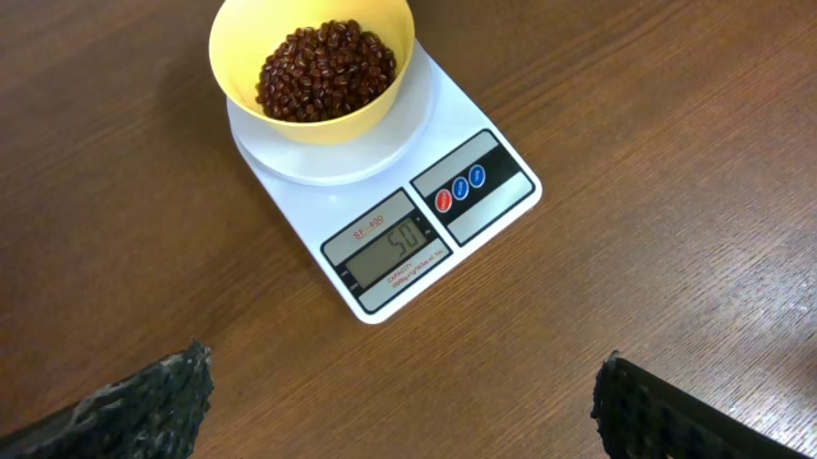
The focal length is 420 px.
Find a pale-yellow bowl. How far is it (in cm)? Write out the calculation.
Pixel: (253, 24)
Edge pixels: (213, 72), (404, 72)
Span in pixels = 404 - 213 = 191 px
True span ≈ 11.5 cm
Distance = focal length * true span / span in pixels = 420 * 11.5 / 191 = 25.3 cm
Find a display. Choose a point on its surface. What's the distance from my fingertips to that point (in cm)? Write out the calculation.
Where the fingertips would meet: at (405, 377), depth ≈ 9.5 cm
Display: at (401, 241), depth ≈ 27.1 cm
Ahead = object depth - fingertip depth = 27.1 - 9.5 = 17.6 cm
Right of the fingertips ≈ -0.4 cm
Down from the fingertips ≈ -2.7 cm
Total distance = sqrt(ahead^2 + right^2 + down^2) = sqrt(17.6^2 + (-0.4)^2 + (-2.7)^2) = 17.8 cm
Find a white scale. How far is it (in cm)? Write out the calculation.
Pixel: (396, 199)
Edge pixels: (289, 223), (463, 93)
Span in pixels = sqrt((463 - 289)^2 + (223 - 93)^2) = 217 px
True span ≈ 15.2 cm
Distance = focal length * true span / span in pixels = 420 * 15.2 / 217 = 29.4 cm
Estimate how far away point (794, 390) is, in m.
0.26
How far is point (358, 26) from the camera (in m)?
0.28
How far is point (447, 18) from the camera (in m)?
0.34
